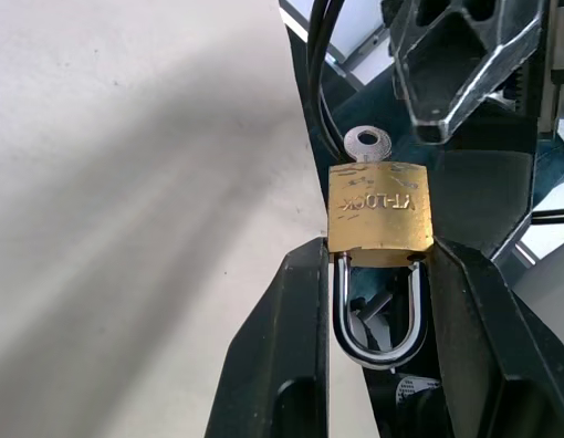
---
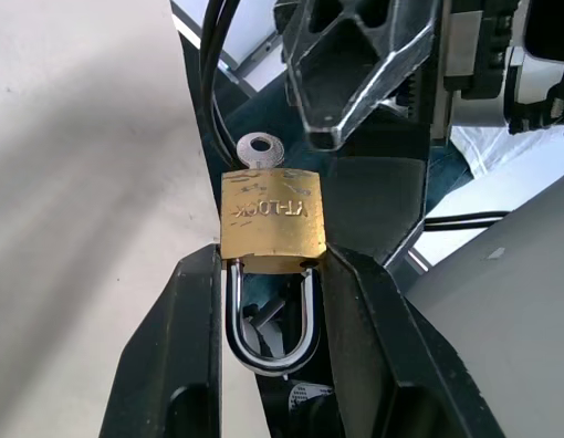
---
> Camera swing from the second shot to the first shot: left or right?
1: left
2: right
1
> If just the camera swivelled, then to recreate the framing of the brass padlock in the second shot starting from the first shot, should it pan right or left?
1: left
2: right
2
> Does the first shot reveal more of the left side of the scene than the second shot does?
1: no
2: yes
2
